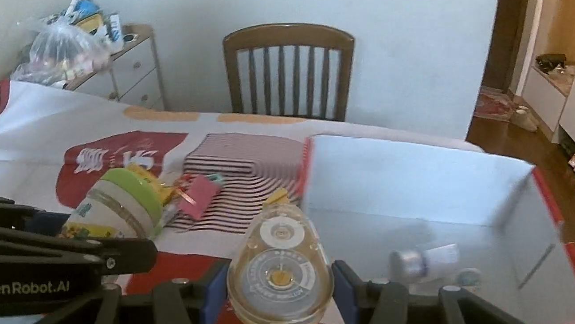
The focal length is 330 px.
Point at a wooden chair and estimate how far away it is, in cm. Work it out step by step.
Pixel: (289, 74)
Edges: (224, 63), (351, 75)
Size in pixels = √((351 − 224)² + (75 − 63)²) = 128 px
Real size ≈ 44.7 cm
Distance from the camera = focal length × real size / size in pixels = 330 × 44.7 / 128 = 115.2 cm
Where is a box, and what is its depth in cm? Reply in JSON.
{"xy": [555, 265], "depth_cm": 24.1}
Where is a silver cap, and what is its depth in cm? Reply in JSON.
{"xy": [422, 262], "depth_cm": 30.7}
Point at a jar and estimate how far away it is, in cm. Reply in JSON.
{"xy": [120, 207], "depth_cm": 15.7}
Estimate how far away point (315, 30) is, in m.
1.025
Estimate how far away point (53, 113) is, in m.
0.655
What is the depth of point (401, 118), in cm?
123.3
